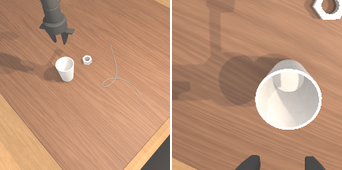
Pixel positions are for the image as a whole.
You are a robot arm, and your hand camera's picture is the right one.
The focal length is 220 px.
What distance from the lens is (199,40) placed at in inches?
13.05

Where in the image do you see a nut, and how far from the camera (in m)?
(338, 2), 0.269 m

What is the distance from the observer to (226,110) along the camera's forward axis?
0.37 meters

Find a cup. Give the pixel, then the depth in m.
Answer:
[288,96], 0.324 m

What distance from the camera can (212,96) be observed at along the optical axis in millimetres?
362

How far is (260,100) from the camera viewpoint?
0.860ft

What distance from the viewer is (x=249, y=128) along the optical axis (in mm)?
374

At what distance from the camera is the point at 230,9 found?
31.0cm

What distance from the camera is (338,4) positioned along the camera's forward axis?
10.72 inches

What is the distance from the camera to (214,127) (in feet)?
1.26
